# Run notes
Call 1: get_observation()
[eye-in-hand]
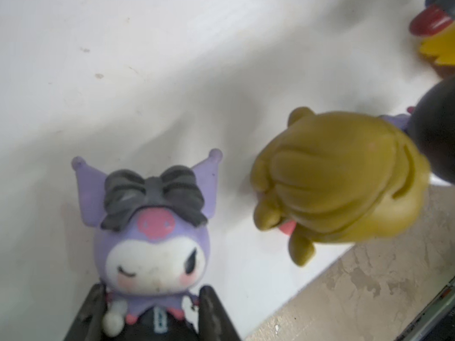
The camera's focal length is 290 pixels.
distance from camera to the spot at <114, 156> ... 11 centimeters
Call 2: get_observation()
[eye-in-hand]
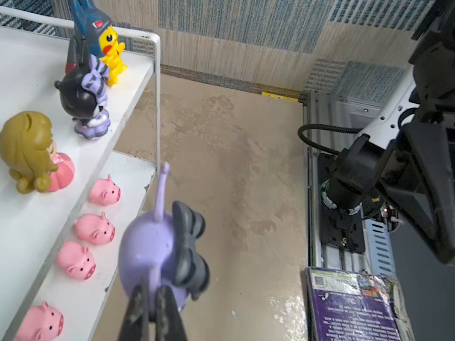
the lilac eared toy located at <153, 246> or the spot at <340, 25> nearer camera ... The lilac eared toy located at <153, 246>
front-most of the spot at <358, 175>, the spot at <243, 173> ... The spot at <358, 175>
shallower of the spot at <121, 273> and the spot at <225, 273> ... The spot at <121, 273>
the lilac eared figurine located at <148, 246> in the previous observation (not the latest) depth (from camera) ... 8 centimeters
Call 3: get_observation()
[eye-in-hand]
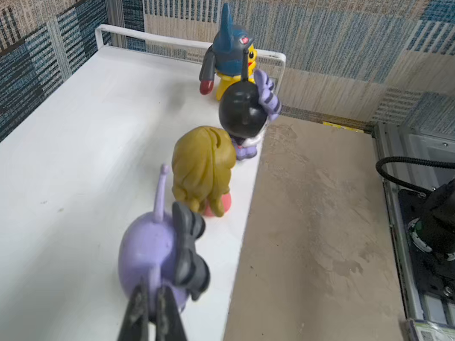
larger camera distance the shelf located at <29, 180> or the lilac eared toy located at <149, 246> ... The shelf
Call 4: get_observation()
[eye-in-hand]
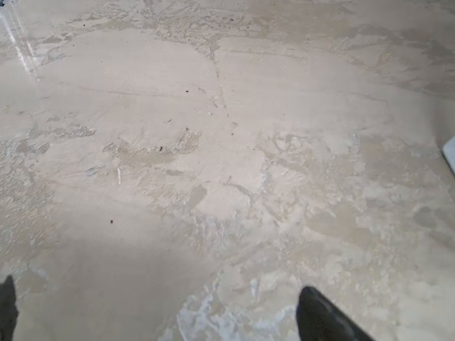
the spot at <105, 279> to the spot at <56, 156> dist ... 9 centimeters
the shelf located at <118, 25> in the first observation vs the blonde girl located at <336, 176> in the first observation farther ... The shelf
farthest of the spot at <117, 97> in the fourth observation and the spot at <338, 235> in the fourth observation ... The spot at <117, 97> in the fourth observation
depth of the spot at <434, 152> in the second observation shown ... 22 centimeters
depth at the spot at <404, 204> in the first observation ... 9 centimeters
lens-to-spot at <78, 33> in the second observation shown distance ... 20 centimeters
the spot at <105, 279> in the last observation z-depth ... 16 centimeters
